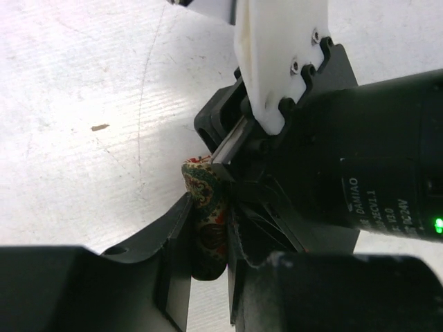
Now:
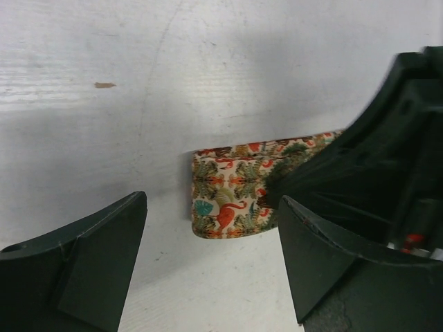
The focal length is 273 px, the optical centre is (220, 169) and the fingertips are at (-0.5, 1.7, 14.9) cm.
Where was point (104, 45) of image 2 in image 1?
[93, 93]
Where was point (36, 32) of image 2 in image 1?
[40, 98]
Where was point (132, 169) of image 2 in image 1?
[138, 197]
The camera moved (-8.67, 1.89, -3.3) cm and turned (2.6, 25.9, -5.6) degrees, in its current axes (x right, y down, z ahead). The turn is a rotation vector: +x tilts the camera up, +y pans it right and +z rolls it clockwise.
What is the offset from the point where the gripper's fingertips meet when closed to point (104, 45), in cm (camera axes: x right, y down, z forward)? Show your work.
Same point in image 1: (93, 93)
Lens distortion: small
Corrected for the turn = (93, 93) rotated by (-2.6, -25.9, 5.6) degrees = (-97, 53)
Parallax in x = -97 - 104 = -201 px
Pixels from centre = -97 - 220 = -317 px
Depth = (focal length * move right - pixels from centre * move ahead) / parallax = (273 * (-8.67) - (-317) * (-3.3)) / (-201) = (-2366.91 - 1046.1) / (-201) = -3413.01 / (-201) = 17.0 cm
Right of the camera = (x - centre x) * depth / focal length = (104 - 220) * 17.0 / 273 = -7.2 cm
Down from the camera = (y - centre y) * depth / focal length = (45 - 169) * 17.0 / 273 = -7.7 cm
From the fingertips = (right, down, depth) - fingertips = (-7.2, -7.7, 17.0) - (-0.5, 1.7, 14.9) = (-6.7, -9.4, 2.1) cm
Would the fingertips close on that exact spot? no
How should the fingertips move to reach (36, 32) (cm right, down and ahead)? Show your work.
Same point in image 1: (40, 98)
Lens distortion: small
Corrected for the turn = (40, 98) rotated by (-2.6, -25.9, 5.6) degrees = (-216, 37)
Parallax in x = -216 - 36 = -252 px
Pixels from centre = -216 - 220 = -436 px
Depth = (focal length * move right - pixels from centre * move ahead) / parallax = (273 * (-8.67) - (-436) * (-3.3)) / (-252) = (-2366.91 - 1438.8) / (-252) = -3805.71 / (-252) = 15.1 cm
Right of the camera ~ -10.3 cm
Down from the camera ~ -7.7 cm
From the fingertips = (right, down, depth) - fingertips = (-10.3, -7.7, 15.1) - (-0.5, 1.7, 14.9) = (-9.8, -9.4, 0.2) cm
Would the fingertips close on that exact spot? no
